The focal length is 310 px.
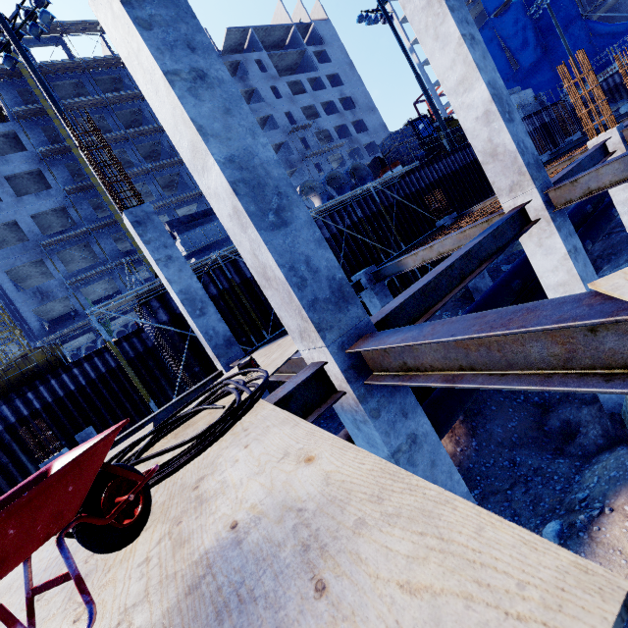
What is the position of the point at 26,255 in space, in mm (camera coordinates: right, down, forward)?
(-26083, -5288, 28438)

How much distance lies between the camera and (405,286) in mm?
16672

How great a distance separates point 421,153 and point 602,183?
1805cm

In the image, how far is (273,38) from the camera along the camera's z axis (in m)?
48.6

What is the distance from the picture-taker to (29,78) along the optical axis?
2888cm

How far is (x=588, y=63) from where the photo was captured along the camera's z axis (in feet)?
25.5

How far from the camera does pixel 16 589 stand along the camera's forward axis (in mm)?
1831

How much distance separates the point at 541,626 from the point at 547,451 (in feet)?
26.6

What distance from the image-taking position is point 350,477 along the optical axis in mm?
1112

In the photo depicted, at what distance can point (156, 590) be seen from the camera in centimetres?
113

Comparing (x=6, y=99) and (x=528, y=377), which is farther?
(x=6, y=99)

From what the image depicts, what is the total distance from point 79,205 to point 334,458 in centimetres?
3941

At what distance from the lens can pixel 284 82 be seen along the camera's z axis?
45.3 meters

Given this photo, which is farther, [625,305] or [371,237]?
[371,237]

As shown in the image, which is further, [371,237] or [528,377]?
[371,237]

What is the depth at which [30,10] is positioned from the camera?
38.1 feet

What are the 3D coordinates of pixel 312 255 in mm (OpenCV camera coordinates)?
(-14, -565, 3037)

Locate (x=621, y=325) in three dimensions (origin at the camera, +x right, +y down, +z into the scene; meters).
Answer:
(1.36, 0.05, 1.39)

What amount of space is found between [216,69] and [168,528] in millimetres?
3580

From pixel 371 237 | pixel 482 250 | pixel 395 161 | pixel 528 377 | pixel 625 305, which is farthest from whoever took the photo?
pixel 395 161

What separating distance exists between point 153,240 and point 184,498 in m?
6.68

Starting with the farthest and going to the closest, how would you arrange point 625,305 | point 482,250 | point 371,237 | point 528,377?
point 371,237 > point 482,250 > point 528,377 > point 625,305

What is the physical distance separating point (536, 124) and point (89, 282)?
43.0 metres
